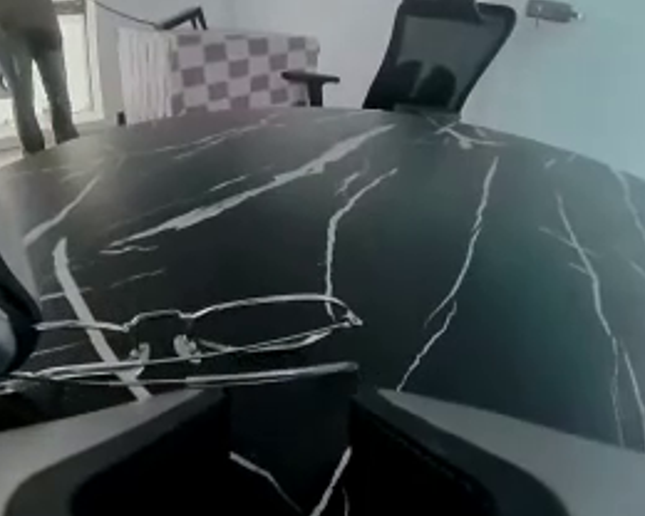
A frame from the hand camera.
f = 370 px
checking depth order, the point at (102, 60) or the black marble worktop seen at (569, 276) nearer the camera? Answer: black marble worktop seen at (569, 276)
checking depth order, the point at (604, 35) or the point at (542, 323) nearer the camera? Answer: point at (542, 323)
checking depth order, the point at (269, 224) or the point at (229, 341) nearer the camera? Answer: point at (229, 341)
